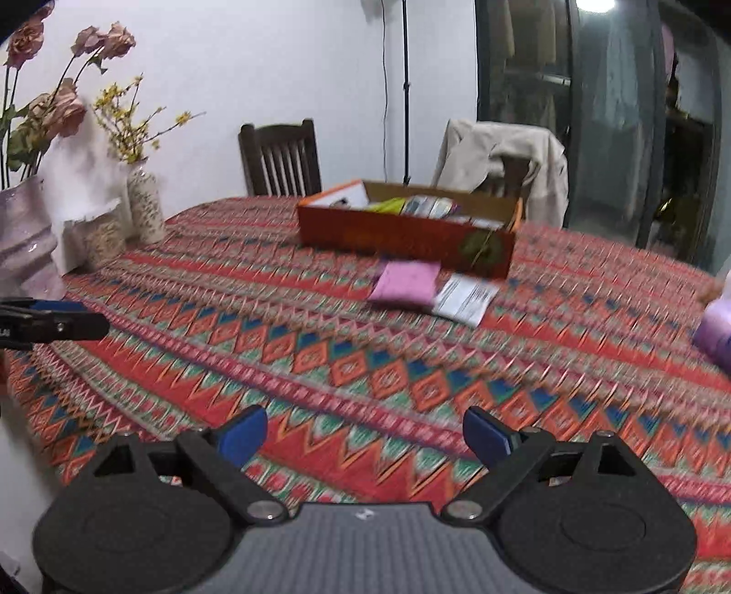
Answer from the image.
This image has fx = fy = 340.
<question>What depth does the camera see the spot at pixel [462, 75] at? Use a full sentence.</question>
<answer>The camera is separated from the spot at pixel [462, 75] by 146.6 cm.</answer>
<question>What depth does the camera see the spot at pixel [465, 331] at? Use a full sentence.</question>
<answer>The camera is separated from the spot at pixel [465, 331] by 32.9 cm.</answer>
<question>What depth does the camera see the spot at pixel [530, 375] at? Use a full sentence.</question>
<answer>The camera is separated from the spot at pixel [530, 375] by 27.1 cm.</answer>
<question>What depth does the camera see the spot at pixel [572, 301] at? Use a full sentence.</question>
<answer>The camera is separated from the spot at pixel [572, 301] by 37.8 cm.</answer>
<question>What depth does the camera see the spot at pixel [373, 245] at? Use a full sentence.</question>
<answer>The camera is separated from the spot at pixel [373, 245] by 48.1 cm.</answer>
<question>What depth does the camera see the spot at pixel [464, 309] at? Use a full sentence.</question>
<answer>The camera is separated from the spot at pixel [464, 309] by 35.0 cm.</answer>
